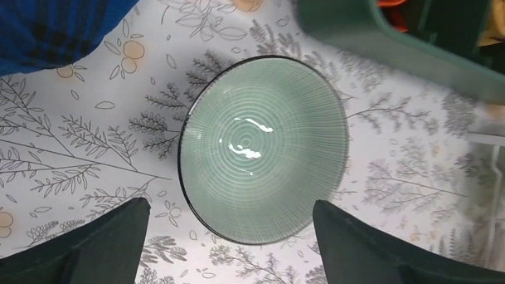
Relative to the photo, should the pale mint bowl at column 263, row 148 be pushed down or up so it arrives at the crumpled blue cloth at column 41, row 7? up
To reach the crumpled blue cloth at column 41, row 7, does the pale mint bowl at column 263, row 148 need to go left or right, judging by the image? left
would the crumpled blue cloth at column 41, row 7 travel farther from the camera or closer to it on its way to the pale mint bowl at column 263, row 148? farther
